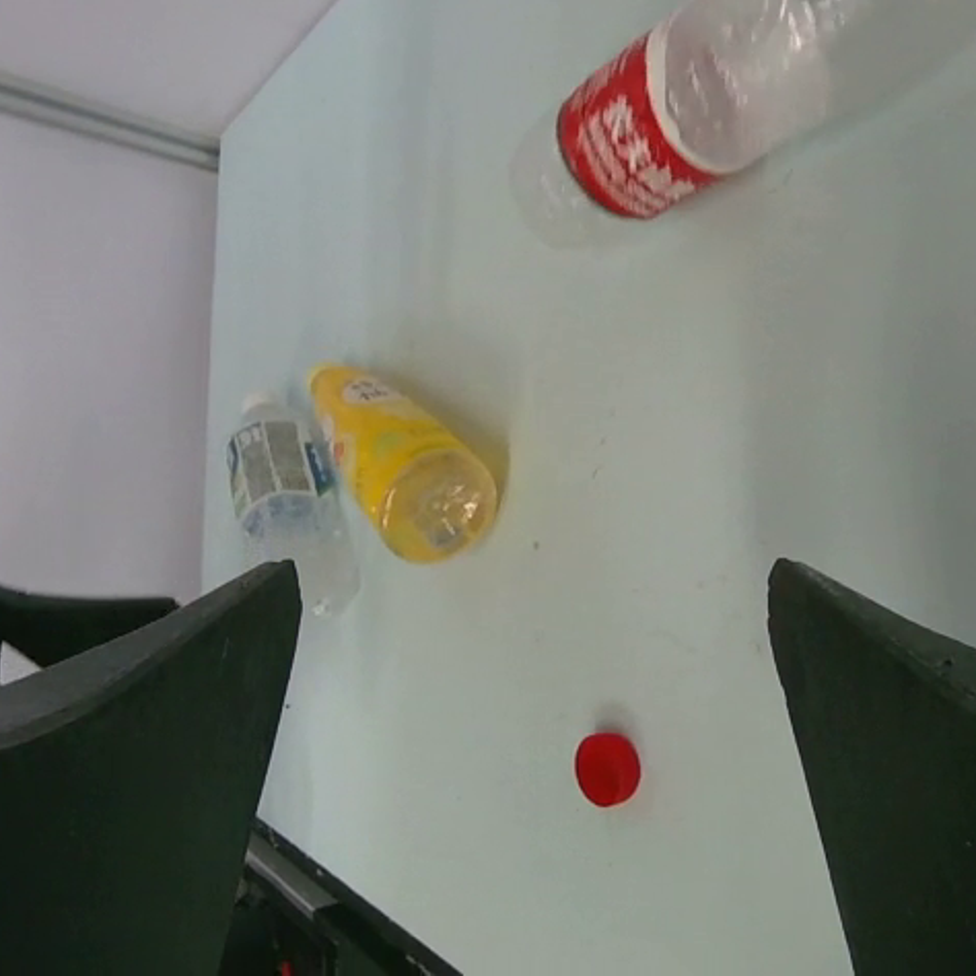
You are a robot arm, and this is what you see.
### how far is the red cap away from the gripper tips
(1) 10 inches
(2) 6 inches
(1) 10 inches

### To get my fingers lined up with the yellow bottle, which way and how far do I move sideways?
(1) 2 inches to the left
(2) 2 inches to the right
(1) 2 inches to the left

### How far to go forward till I'm level with the yellow bottle?
(1) 4 inches
(2) 14 inches
(3) 28 inches
(4) 7 inches
(4) 7 inches

